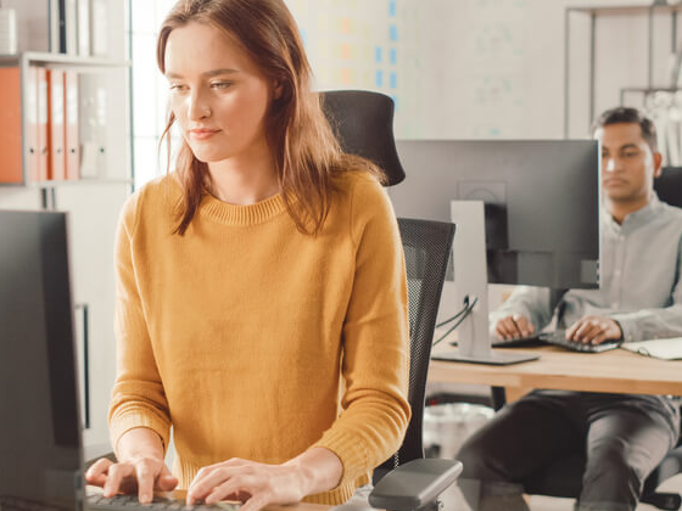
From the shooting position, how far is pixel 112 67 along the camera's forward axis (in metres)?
3.97

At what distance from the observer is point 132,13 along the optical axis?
4654 mm

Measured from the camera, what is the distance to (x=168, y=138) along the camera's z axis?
2037 millimetres

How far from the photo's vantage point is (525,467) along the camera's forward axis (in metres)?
2.88

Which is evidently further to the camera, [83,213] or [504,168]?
[83,213]

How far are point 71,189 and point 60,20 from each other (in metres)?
0.62

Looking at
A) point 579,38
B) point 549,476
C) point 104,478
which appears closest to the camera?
point 104,478

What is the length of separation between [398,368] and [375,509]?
0.29 meters

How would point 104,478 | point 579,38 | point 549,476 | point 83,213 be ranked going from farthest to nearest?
1. point 579,38
2. point 83,213
3. point 549,476
4. point 104,478

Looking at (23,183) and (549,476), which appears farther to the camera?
(23,183)

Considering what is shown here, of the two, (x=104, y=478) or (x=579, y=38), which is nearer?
(x=104, y=478)

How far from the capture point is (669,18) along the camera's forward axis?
5.85m

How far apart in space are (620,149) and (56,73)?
1.62 meters

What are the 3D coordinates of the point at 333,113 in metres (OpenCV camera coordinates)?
(-0.01, -0.26, 2.28)

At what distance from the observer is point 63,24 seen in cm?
367

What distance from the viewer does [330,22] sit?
17.4 ft

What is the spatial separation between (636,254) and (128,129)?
5.83ft

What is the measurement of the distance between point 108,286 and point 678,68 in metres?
2.89

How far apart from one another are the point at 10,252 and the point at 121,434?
630 mm

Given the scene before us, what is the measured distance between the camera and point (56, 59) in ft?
11.6

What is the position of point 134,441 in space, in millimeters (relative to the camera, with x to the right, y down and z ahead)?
(-288, 259, 1730)

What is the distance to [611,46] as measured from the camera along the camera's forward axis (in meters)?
5.98

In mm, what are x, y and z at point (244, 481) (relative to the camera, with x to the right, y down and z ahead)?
(-119, 277, 1527)
